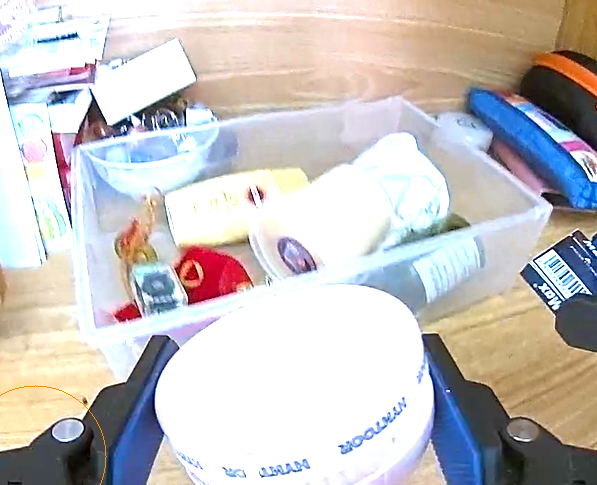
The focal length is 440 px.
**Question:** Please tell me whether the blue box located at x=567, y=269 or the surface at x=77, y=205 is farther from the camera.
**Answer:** surface at x=77, y=205

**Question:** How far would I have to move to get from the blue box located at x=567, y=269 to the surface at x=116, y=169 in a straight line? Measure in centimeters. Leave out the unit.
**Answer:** 27.0

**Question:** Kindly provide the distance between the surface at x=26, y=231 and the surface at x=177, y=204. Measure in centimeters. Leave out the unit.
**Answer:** 11.0

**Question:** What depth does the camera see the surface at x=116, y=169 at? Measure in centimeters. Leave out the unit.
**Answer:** 28.1

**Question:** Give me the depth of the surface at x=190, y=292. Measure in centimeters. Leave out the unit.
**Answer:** 25.7

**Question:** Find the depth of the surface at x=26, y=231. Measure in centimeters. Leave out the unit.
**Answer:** 26.2

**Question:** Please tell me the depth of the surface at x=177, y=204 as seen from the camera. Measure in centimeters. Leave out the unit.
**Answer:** 28.3

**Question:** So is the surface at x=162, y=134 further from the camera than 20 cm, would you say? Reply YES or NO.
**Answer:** YES.

